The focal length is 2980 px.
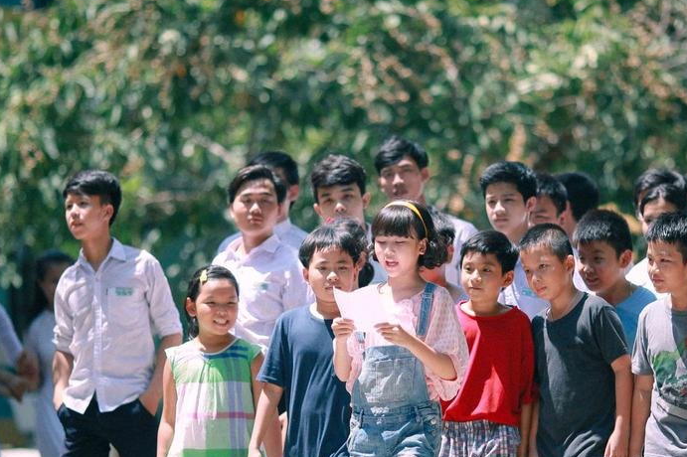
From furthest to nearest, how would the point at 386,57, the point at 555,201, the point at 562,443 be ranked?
1. the point at 386,57
2. the point at 555,201
3. the point at 562,443

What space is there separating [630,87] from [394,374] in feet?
38.9

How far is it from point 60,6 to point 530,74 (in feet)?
14.6

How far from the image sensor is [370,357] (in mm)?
11071

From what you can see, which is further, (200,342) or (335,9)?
(335,9)

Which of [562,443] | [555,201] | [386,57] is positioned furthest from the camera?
[386,57]

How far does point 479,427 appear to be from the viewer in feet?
38.4

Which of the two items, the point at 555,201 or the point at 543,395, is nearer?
the point at 543,395

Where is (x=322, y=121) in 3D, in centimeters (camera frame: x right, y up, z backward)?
(-16, 83, -2315)

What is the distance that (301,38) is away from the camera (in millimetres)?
22899

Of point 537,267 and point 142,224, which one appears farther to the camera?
point 142,224

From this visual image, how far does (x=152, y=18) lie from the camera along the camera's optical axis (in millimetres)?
22731

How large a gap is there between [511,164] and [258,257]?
1283mm

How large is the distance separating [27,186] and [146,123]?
1.15 meters

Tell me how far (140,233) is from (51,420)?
25.1 feet

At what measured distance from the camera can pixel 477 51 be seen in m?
22.2

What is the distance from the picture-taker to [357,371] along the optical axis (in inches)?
443

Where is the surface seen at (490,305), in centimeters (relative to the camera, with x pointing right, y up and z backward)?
(58, -31, -1180)

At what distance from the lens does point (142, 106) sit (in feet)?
74.9

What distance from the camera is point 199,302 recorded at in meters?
12.2

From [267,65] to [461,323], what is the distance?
1123 centimetres

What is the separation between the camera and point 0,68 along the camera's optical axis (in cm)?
2432

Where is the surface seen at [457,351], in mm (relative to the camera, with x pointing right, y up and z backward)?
(425, -456, -11059)
